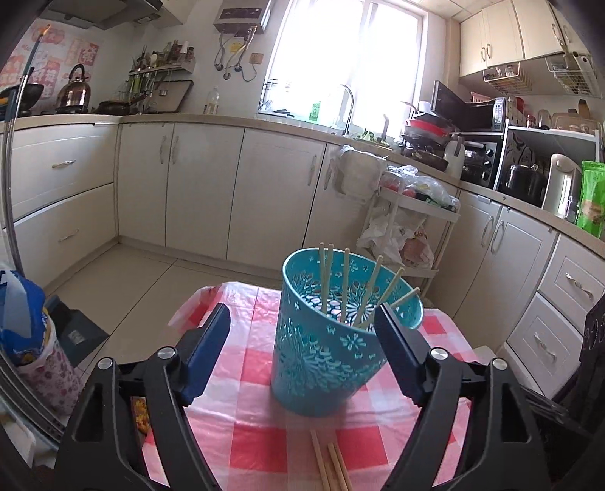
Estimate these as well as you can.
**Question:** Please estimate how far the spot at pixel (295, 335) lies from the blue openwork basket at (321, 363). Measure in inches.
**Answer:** Approx. 1.2 in.

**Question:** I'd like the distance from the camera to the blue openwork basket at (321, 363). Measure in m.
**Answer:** Approx. 0.163 m.

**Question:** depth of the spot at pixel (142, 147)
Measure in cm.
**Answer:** Approx. 91.2 cm.

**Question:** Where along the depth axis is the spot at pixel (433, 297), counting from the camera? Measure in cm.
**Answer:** Approx. 108.5 cm.

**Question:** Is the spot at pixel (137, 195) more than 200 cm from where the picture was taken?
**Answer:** No.

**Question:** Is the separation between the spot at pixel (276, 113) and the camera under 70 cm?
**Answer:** No.

